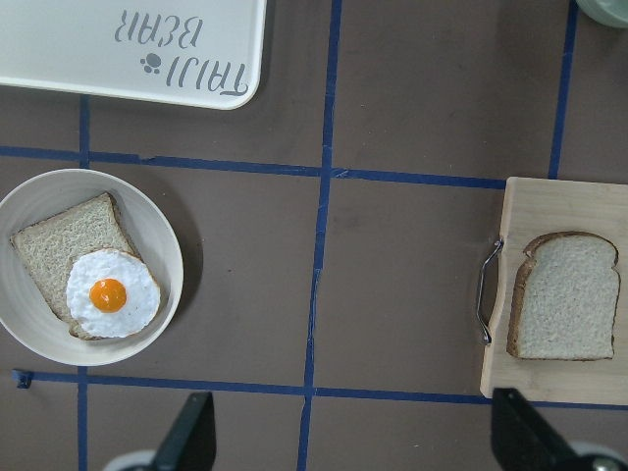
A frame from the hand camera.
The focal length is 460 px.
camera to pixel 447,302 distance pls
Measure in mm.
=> around 492 mm
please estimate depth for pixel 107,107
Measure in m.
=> around 0.457 m
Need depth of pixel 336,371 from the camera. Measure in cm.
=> around 49.8 cm
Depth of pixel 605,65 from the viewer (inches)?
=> around 18.2 in
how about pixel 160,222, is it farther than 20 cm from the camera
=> yes
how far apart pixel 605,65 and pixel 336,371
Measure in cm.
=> around 42.4 cm
